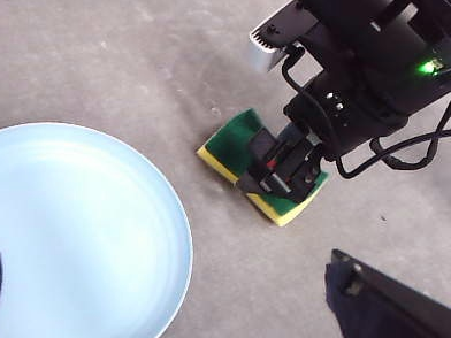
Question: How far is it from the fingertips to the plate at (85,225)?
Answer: Approximately 281 mm.

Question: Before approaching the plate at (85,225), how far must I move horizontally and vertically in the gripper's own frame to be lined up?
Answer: Left 62 mm, down 116 mm.

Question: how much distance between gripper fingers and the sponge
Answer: Approximately 347 mm.

